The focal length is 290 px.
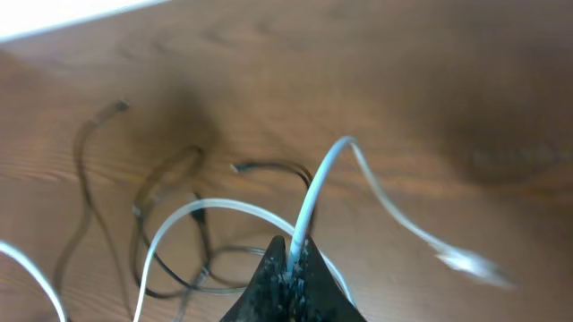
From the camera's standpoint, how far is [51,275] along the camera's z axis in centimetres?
44.4

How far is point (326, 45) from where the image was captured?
1.261 feet

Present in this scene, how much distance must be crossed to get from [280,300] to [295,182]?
0.943ft

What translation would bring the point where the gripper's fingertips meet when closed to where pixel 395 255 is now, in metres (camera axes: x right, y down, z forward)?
(0.111, 0.061, 0.194)

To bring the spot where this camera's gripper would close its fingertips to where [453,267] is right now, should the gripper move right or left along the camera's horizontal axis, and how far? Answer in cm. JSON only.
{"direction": "right", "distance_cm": 15.9}

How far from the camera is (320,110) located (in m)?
0.361

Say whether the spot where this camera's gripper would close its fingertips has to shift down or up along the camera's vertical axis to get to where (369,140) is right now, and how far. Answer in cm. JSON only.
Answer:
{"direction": "up", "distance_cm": 5.6}

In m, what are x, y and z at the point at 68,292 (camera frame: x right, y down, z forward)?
(-0.317, 0.196, 0.423)

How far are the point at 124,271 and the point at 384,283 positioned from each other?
1.115ft

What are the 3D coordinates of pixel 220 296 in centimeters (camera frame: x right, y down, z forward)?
(-7.4, 16.1, 34.0)

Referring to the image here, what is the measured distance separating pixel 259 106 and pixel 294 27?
0.419ft

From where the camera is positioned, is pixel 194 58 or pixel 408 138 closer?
pixel 408 138

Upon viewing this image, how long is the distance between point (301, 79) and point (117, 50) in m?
0.385

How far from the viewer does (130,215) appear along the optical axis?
422 mm

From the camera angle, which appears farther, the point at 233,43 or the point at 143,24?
the point at 143,24

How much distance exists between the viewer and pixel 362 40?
36.8cm

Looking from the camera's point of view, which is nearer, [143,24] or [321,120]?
[321,120]

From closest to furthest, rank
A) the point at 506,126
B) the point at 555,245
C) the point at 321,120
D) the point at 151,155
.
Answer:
the point at 555,245 → the point at 506,126 → the point at 321,120 → the point at 151,155

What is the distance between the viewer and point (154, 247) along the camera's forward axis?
1.286 feet

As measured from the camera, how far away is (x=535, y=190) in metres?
0.263

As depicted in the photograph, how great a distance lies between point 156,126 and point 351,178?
312 mm

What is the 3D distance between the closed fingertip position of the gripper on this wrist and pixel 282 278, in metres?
0.028

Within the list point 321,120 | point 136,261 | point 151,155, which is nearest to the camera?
point 321,120

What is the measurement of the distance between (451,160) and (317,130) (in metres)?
0.149

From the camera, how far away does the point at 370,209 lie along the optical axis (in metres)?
0.309

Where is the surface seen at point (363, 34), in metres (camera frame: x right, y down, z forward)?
(0.102, -0.160, 0.370)

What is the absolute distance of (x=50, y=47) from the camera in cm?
63.2
